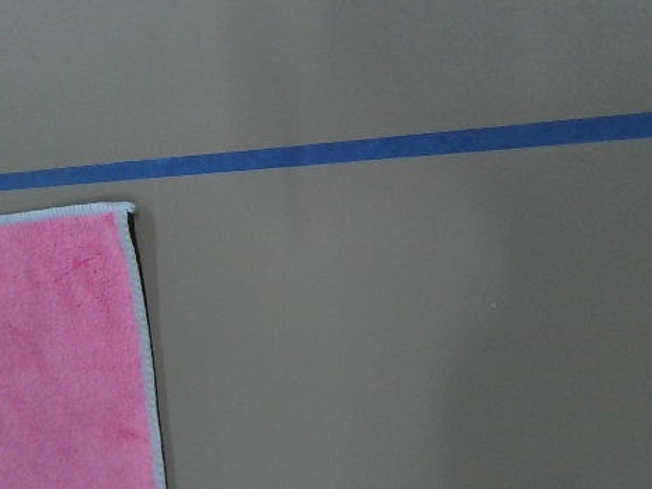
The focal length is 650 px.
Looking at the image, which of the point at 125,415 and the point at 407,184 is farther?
the point at 125,415

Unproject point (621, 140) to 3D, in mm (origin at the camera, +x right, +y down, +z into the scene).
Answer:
(122, -43, 262)

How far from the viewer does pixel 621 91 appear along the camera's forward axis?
26.0cm

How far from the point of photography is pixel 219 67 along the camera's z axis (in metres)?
0.327

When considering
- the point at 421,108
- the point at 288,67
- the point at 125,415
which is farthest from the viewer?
the point at 125,415

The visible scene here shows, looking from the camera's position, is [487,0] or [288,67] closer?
[487,0]

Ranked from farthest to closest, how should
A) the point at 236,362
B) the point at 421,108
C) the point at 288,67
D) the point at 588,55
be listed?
the point at 236,362
the point at 288,67
the point at 421,108
the point at 588,55

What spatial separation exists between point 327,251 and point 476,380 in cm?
9.1

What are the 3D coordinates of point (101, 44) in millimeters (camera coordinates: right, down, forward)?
(-121, -109, 351)

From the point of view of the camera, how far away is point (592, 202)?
26.8 cm

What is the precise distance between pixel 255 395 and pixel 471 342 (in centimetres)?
11.4

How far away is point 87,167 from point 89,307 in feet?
0.254

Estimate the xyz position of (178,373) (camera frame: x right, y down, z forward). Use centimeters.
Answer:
(-7.8, 6.8, 35.1)

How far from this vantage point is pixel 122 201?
1.167 ft

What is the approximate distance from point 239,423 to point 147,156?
148 millimetres

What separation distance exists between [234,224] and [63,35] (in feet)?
0.483

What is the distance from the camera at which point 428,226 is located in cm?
29.6

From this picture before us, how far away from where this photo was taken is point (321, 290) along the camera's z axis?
31.8 cm

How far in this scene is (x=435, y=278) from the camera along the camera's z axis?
297 mm

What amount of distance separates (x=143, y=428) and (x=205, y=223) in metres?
0.116

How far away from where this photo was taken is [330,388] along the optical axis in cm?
32.0

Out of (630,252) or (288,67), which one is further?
(288,67)

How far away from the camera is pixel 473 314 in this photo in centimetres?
29.2
